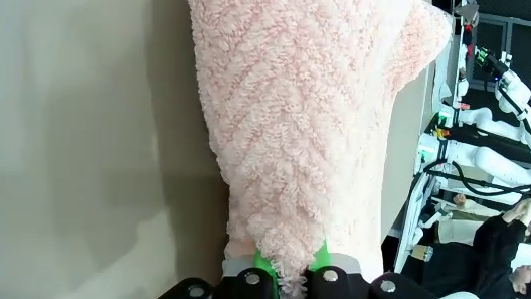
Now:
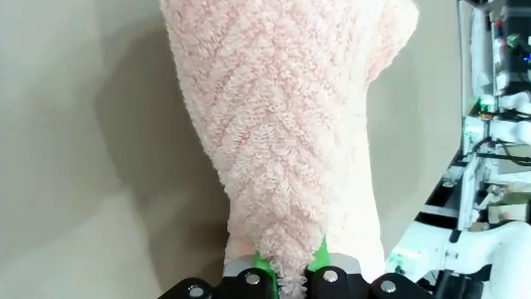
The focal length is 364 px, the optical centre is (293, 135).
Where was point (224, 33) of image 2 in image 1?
moved
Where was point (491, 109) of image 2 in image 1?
[449, 122]
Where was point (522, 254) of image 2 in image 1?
out of view
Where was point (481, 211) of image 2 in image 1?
[426, 230]
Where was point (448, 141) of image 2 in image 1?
[393, 205]
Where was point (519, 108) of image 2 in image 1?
[480, 124]
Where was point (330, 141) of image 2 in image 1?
moved
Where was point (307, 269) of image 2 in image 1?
moved
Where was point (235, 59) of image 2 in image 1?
moved
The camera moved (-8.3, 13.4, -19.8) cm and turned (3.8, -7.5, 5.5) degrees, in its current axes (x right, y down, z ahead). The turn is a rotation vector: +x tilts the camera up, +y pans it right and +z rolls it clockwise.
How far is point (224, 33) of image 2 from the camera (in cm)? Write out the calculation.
In image 1: it moved, so can't triangulate
Depth ~ 11.3 cm
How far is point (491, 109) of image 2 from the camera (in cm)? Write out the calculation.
In image 1: (449, 122)
Lens distortion: too large to triangulate
Depth ~ 234.8 cm
